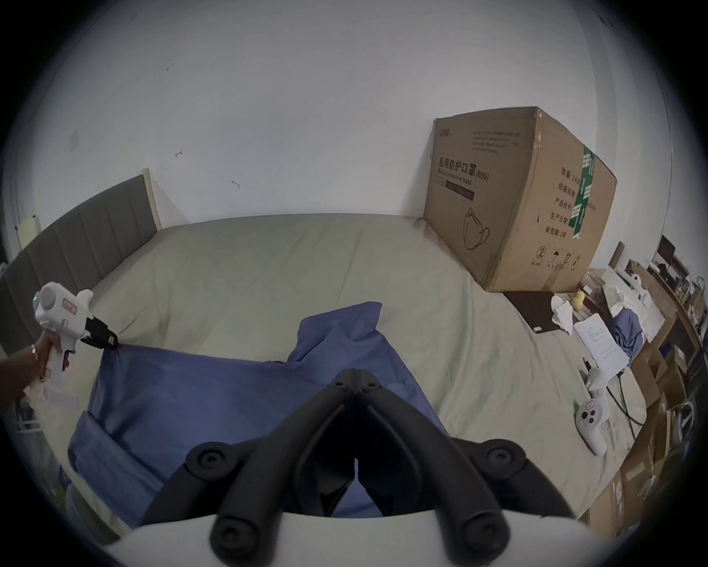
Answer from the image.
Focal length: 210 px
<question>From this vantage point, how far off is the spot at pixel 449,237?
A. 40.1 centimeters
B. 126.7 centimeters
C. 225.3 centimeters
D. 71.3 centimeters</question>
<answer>D.</answer>
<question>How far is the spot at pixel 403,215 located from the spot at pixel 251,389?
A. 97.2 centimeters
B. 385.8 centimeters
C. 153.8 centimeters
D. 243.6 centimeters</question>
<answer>A.</answer>
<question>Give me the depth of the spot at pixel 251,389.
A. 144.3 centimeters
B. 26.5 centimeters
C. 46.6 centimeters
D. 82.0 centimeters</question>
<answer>B.</answer>
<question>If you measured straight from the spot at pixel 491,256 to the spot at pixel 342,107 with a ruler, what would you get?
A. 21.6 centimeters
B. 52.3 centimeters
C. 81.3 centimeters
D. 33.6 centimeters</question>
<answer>C.</answer>
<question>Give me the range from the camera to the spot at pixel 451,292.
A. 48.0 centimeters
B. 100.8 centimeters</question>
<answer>A.</answer>
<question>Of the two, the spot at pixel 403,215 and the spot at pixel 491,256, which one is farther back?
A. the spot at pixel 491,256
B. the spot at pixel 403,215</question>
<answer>B.</answer>
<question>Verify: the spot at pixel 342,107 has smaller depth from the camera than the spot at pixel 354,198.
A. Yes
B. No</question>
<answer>A.</answer>
